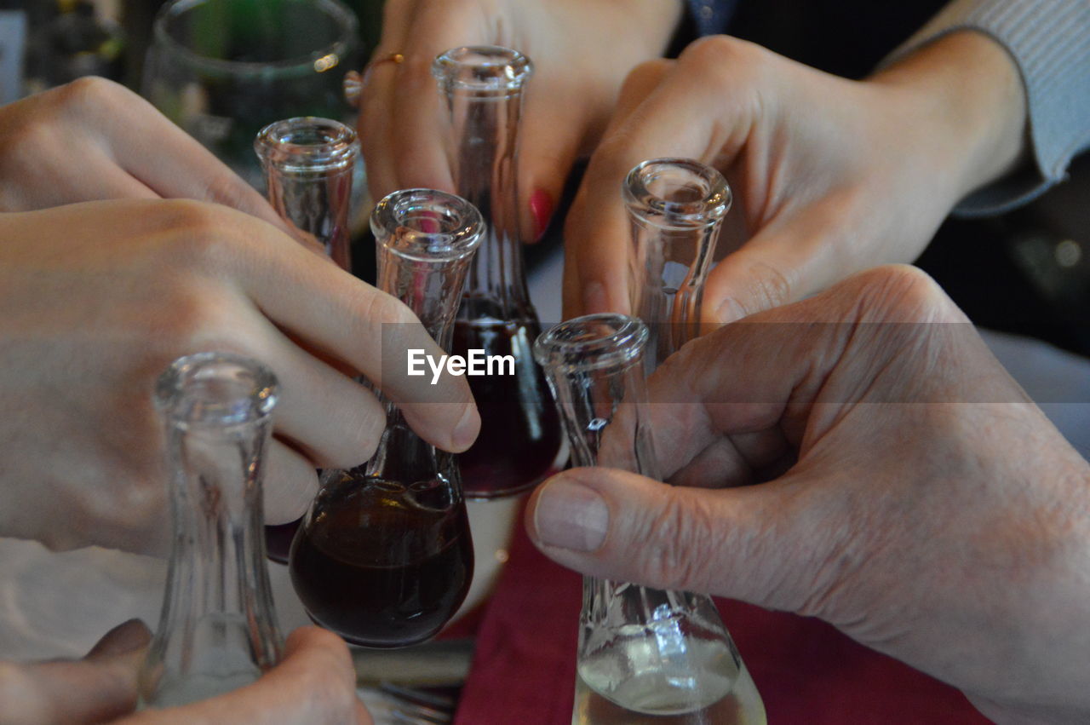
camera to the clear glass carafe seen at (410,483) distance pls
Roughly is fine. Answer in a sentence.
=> In camera coordinates, the clear glass carafe seen at (410,483) has a depth of 41 centimetres.
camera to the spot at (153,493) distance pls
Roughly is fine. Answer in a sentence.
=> In camera coordinates, the spot at (153,493) has a depth of 39 centimetres.
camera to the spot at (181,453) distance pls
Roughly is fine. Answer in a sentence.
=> In camera coordinates, the spot at (181,453) has a depth of 32 centimetres.
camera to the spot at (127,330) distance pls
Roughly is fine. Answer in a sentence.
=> In camera coordinates, the spot at (127,330) has a depth of 37 centimetres.
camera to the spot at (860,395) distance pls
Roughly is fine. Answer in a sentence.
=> In camera coordinates, the spot at (860,395) has a depth of 39 centimetres.
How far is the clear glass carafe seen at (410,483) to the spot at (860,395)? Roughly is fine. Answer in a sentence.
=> The Euclidean distance from the clear glass carafe seen at (410,483) to the spot at (860,395) measures 11 centimetres.
